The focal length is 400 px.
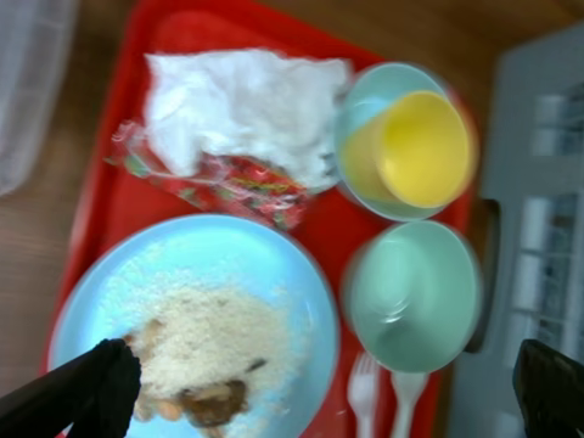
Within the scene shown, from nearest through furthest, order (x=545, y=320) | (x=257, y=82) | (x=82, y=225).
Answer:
(x=82, y=225), (x=257, y=82), (x=545, y=320)

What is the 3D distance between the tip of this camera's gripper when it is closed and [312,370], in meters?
0.223

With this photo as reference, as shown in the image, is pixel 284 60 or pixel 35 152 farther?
pixel 284 60

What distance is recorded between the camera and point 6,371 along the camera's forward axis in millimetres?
255

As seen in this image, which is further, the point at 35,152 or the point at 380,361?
the point at 380,361

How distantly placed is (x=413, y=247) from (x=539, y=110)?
0.554ft

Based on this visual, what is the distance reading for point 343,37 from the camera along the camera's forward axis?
0.331m

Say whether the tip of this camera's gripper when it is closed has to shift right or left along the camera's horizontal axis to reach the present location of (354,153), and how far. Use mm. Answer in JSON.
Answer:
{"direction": "right", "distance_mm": 36}

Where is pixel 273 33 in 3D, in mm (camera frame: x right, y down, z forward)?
(-14, -142, 305)

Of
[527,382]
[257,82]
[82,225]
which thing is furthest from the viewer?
[257,82]

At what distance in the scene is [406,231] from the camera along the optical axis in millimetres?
311

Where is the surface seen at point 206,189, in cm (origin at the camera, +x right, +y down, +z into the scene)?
(-5.8, -2.0, 27.7)

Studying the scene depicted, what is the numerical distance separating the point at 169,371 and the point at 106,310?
0.058 metres

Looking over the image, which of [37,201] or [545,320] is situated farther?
[545,320]

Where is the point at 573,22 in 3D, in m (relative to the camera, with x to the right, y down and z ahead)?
(0.325, -0.227, 0.426)

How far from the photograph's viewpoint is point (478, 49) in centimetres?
37.9

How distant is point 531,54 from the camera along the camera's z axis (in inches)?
13.97

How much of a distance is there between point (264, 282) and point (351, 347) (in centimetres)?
9.8

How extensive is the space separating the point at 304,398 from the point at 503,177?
26.5cm

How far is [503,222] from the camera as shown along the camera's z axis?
347 mm

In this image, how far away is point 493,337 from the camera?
1.106 ft

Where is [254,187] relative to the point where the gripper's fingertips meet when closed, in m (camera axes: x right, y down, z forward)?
(-0.033, -0.056, 0.185)

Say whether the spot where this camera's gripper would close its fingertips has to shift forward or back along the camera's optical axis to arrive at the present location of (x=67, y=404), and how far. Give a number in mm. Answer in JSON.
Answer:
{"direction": "back", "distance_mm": 20}

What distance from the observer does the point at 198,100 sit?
259 millimetres

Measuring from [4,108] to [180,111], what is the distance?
0.103 metres

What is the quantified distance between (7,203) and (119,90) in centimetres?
9.7

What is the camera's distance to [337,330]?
0.302 metres
